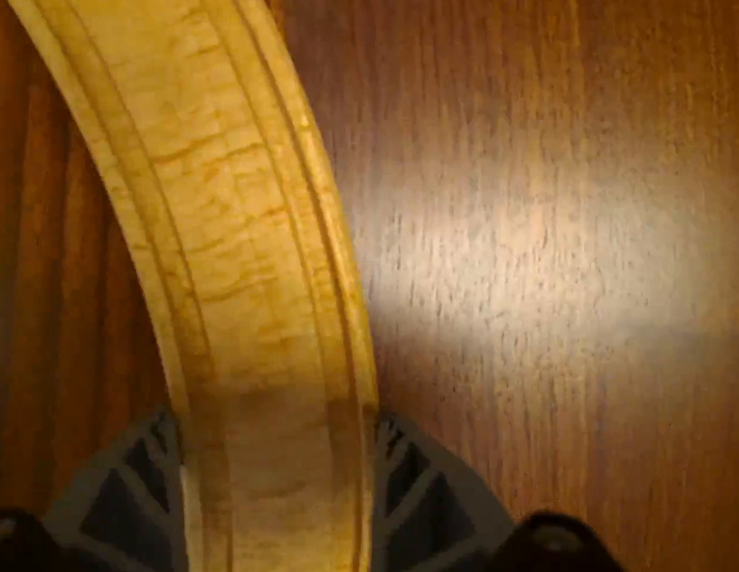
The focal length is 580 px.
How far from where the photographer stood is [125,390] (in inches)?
4.99

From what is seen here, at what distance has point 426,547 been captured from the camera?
3.61 inches

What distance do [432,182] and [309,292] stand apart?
0.140 ft

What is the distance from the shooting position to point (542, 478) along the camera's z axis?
5.58 inches

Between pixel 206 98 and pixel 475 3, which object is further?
pixel 475 3

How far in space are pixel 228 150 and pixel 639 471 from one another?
12.5cm

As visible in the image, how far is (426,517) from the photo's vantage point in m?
0.092

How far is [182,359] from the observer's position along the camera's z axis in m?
0.105

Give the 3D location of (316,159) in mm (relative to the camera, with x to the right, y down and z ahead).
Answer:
(-9, -22, 100)

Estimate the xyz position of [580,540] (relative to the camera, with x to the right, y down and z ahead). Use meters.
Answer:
(0.029, 0.035, 0.079)

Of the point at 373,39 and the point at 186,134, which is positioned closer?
the point at 186,134

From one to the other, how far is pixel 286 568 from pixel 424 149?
3.75 inches

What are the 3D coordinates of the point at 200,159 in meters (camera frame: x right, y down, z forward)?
(-0.029, -0.022, 0.096)

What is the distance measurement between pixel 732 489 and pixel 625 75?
0.109m

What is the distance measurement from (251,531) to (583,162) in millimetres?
108

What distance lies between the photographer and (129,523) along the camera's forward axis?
8.6 centimetres

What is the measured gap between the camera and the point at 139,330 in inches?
4.94

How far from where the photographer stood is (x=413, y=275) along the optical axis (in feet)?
0.431

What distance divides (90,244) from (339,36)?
7.3 cm

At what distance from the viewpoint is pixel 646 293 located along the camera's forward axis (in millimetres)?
139

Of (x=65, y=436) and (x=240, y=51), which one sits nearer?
(x=240, y=51)
